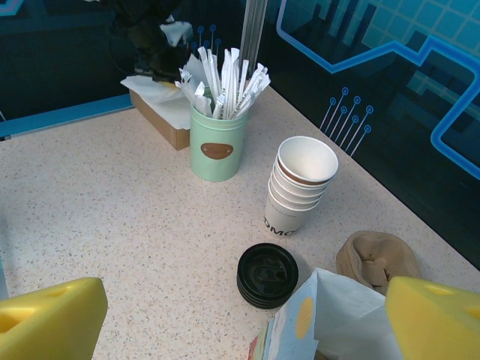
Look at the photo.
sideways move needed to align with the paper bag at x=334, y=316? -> 79 mm right
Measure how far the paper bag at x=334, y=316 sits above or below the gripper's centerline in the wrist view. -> 145 mm down
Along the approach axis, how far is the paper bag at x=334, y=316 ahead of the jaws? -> 108 mm
